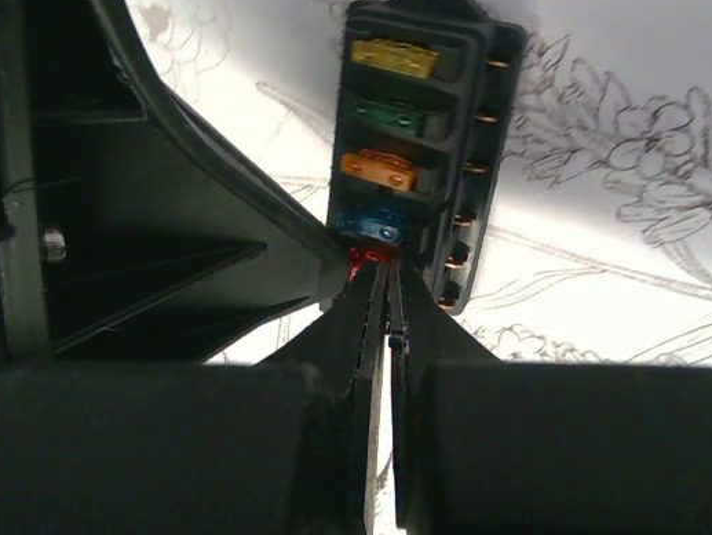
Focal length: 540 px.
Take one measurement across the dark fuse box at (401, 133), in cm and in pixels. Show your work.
True size ≈ 4.7 cm
Edges: (338, 119), (499, 155)
Size in pixels = √((499 − 338)² + (155 − 119)²) = 165 px
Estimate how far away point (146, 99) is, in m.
0.079
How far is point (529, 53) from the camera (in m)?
0.152
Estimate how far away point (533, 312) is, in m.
0.182
